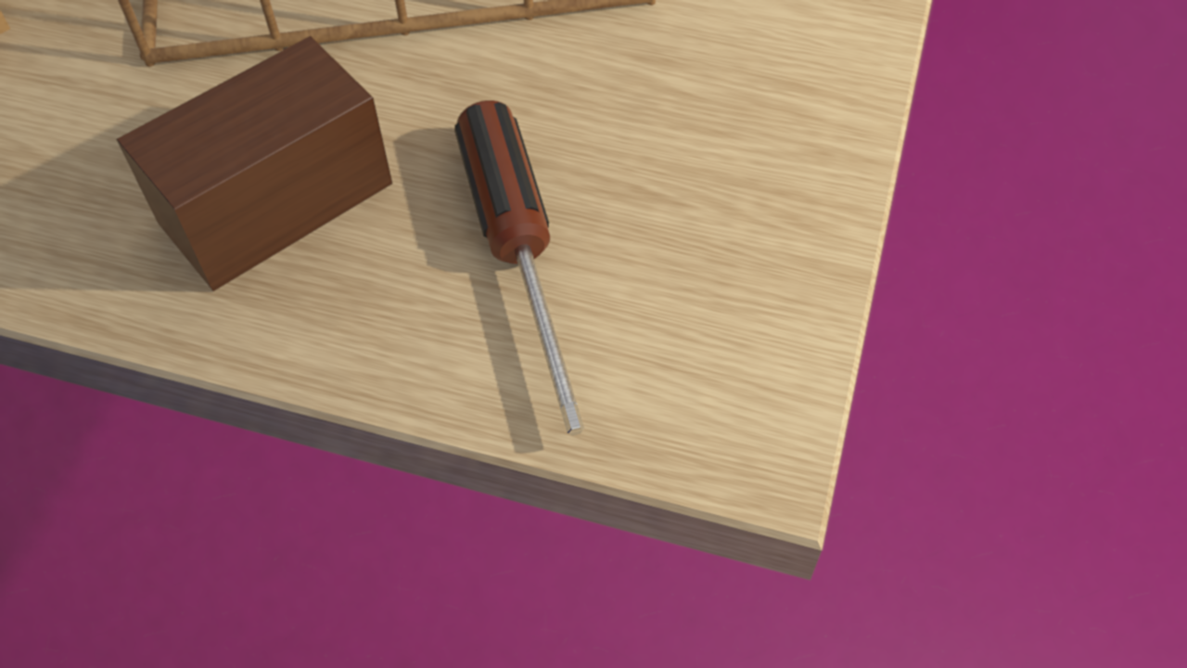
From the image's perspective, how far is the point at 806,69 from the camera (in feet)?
1.675

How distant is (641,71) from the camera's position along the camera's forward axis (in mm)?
510

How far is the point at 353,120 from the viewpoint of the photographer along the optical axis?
43.7cm

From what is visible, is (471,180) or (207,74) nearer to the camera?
(471,180)

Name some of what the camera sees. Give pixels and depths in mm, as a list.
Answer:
- screwdriver (514, 221): 436 mm

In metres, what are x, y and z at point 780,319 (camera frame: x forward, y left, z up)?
(0.440, -0.069, 0.005)

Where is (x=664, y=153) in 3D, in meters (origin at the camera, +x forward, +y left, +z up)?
(0.485, -0.029, 0.074)

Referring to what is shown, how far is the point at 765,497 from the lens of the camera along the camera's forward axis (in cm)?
40.0

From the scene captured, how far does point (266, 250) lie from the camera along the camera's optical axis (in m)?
0.452

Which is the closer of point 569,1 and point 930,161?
point 569,1

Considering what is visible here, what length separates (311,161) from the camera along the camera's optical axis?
437 mm

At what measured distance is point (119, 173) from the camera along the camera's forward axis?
0.481 m

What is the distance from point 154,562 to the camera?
3.966ft

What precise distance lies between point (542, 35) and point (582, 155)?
72 mm

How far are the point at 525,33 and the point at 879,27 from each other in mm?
156

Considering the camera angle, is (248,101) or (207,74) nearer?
(248,101)

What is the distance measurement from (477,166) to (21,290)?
0.178 m

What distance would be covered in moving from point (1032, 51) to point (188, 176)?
143.5 centimetres
